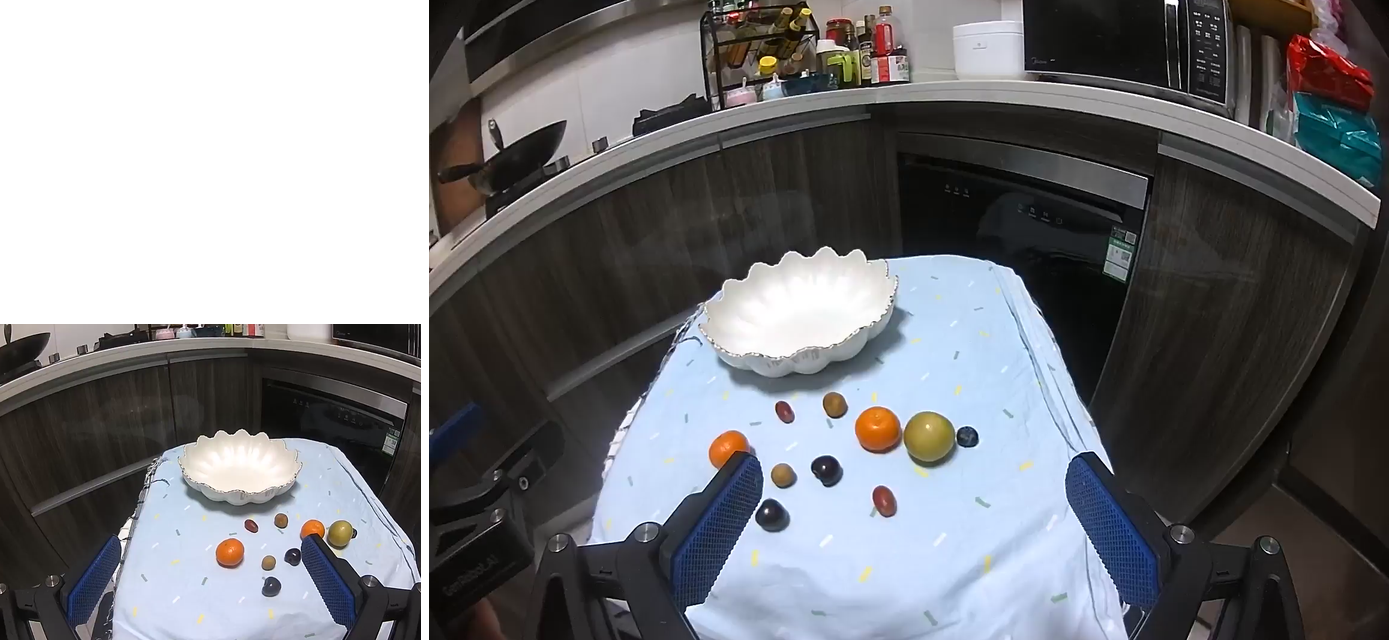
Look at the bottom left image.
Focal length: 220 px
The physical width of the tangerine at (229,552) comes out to 4 cm.
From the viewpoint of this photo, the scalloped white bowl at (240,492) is 39 cm away.
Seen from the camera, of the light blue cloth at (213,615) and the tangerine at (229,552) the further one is the tangerine.
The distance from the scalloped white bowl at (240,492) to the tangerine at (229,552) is 11 cm.
